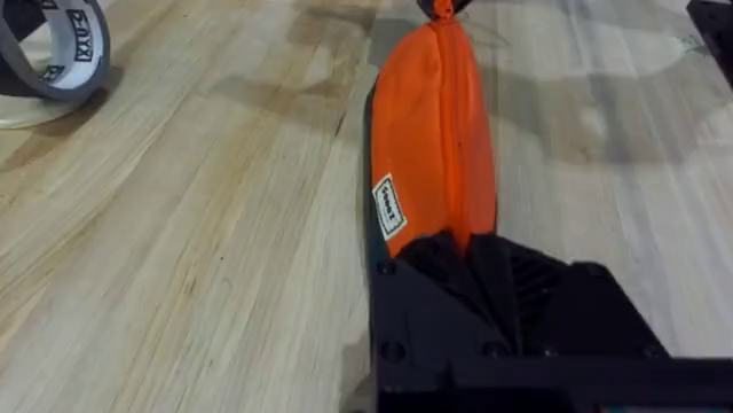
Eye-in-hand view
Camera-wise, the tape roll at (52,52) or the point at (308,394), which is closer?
point at (308,394)

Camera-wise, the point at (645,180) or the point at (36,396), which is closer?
point at (36,396)

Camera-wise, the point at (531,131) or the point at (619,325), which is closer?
point at (619,325)

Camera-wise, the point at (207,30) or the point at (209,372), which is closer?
point at (209,372)

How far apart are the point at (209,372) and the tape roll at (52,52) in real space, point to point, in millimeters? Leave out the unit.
303

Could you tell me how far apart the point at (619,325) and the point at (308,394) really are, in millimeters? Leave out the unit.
164

